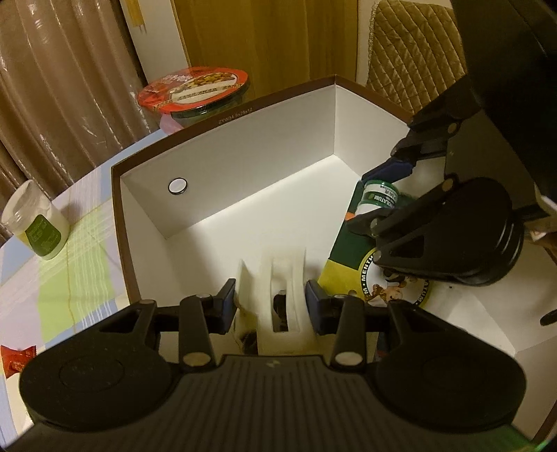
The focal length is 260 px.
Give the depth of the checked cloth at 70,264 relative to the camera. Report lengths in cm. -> 27.4cm
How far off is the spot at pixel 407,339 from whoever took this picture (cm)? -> 6.3cm
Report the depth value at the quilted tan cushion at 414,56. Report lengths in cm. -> 43.9cm
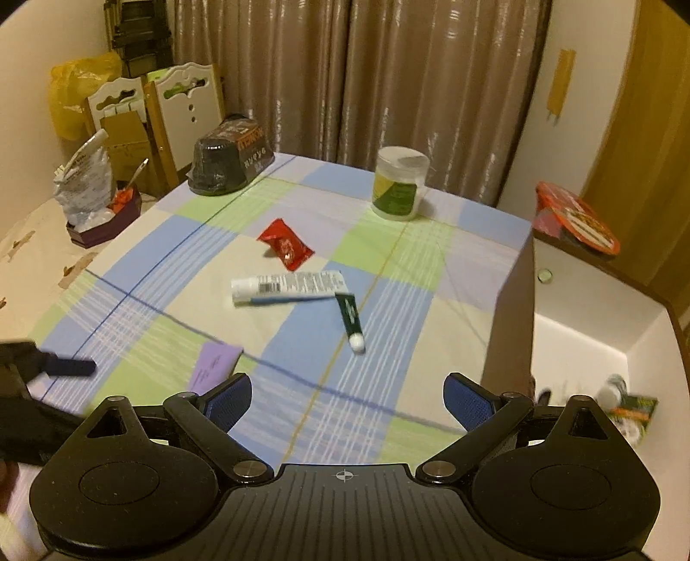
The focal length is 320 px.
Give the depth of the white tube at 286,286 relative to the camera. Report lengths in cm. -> 36.4cm
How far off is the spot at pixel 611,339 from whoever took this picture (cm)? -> 33.7cm
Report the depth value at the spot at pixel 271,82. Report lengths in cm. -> 128.3cm
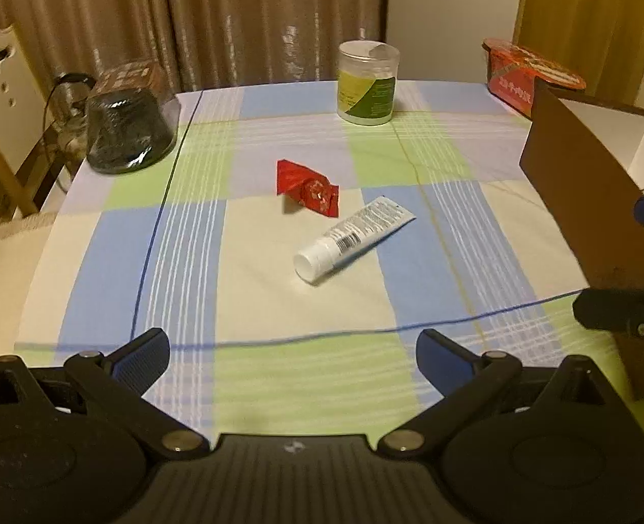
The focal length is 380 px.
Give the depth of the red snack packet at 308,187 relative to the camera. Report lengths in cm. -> 36.5cm
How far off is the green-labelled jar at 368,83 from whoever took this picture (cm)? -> 44.1cm
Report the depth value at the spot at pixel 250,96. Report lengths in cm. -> 53.7cm
